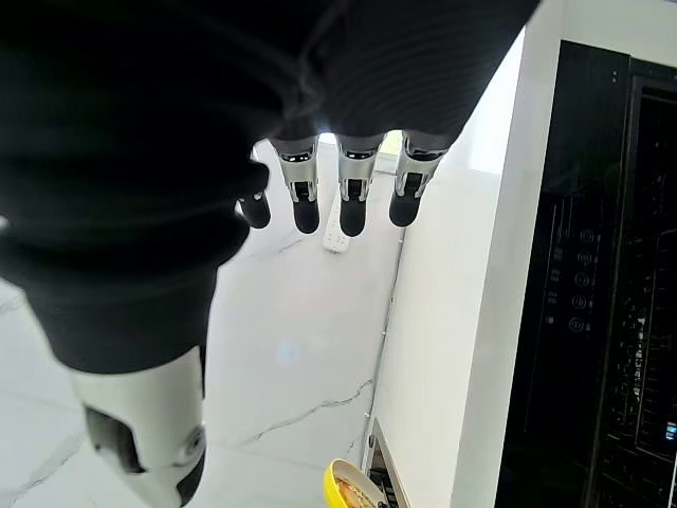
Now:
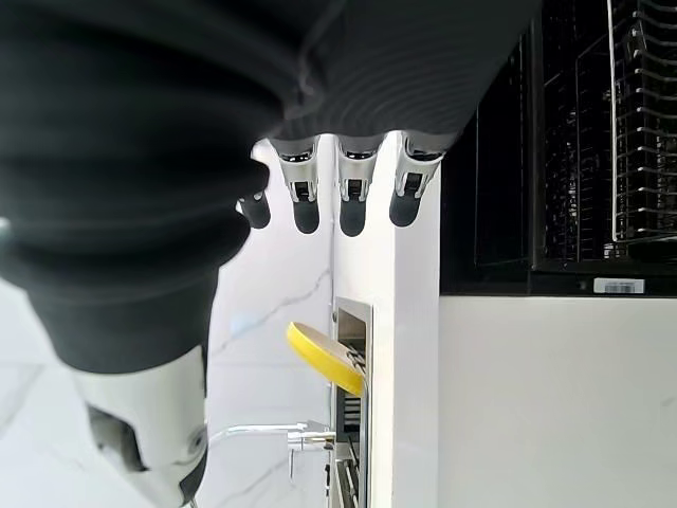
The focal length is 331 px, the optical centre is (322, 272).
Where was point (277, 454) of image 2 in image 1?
out of view
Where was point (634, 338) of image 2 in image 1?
out of view
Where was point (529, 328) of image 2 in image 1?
out of view
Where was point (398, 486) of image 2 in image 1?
out of view
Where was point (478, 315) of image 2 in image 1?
out of view
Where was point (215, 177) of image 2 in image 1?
on the gripper
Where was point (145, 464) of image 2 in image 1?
on the gripper
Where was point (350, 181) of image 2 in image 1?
on the gripper
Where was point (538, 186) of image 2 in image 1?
[597, 469]
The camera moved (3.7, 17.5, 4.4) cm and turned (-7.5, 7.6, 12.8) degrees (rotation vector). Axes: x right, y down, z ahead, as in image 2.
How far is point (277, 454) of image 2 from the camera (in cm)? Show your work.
Same point in image 1: out of view, so can't triangulate
Estimated depth: about 83.2 cm
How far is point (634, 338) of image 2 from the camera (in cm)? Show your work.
Same point in image 1: out of view, so can't triangulate
Estimated depth: about 34.8 cm
